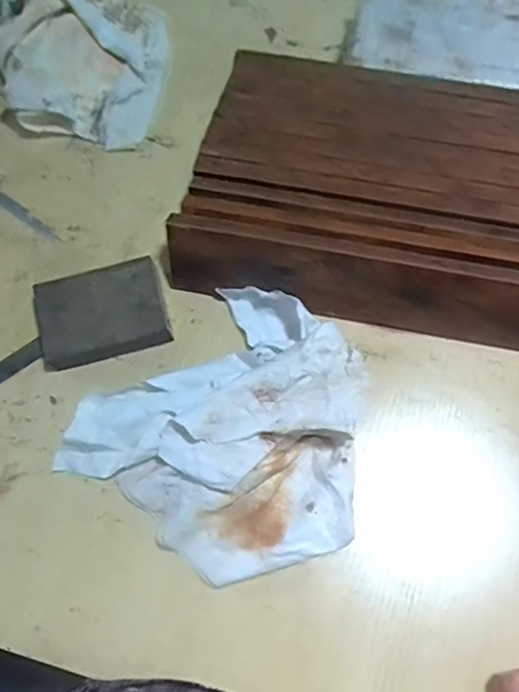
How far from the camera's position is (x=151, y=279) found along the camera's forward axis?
0.499 meters

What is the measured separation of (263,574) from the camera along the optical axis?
41.8 cm

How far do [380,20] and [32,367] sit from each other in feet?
1.353

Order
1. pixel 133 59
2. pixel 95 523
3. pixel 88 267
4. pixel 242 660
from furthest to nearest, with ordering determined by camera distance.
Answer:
pixel 133 59 > pixel 88 267 > pixel 95 523 > pixel 242 660

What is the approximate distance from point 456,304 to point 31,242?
1.203 feet

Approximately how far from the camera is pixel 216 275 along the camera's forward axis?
486 mm

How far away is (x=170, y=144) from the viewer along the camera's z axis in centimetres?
55.9

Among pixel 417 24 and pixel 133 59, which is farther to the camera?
pixel 133 59

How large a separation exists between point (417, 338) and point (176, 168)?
26.6cm

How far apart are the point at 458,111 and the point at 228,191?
0.636ft

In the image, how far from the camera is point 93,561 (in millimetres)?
439

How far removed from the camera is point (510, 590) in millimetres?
405

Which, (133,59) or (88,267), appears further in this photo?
(133,59)

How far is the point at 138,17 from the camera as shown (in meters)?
0.575

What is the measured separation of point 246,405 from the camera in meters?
0.432

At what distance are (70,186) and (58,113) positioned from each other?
64mm

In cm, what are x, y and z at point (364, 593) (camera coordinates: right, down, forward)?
(7.7, 18.0, 41.4)

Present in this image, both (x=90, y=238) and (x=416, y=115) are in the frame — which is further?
(x=90, y=238)

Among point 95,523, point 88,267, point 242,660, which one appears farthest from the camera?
point 88,267

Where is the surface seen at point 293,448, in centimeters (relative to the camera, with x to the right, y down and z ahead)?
(2.6, 7.8, 44.2)

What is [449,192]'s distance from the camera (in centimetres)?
45.9

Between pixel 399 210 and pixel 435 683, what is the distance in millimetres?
351

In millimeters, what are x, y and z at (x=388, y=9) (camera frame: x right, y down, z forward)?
(111, -286, 519)
